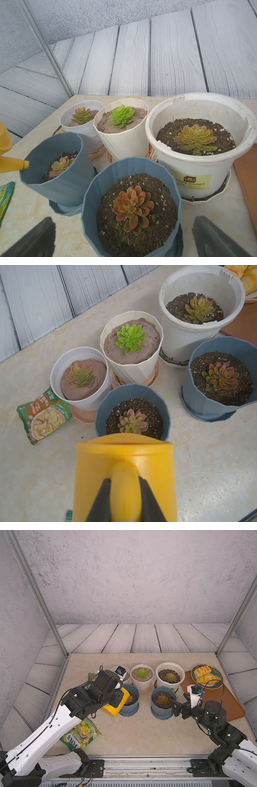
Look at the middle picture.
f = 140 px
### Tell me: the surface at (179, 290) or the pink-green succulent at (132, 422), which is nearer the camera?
the pink-green succulent at (132, 422)

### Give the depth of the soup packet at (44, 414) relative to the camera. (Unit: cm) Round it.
40 centimeters

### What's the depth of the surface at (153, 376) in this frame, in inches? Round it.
16 inches

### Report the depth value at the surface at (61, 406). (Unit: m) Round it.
0.40 meters

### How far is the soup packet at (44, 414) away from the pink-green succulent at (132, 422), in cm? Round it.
27 centimeters

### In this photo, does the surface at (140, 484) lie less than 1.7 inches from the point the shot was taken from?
no

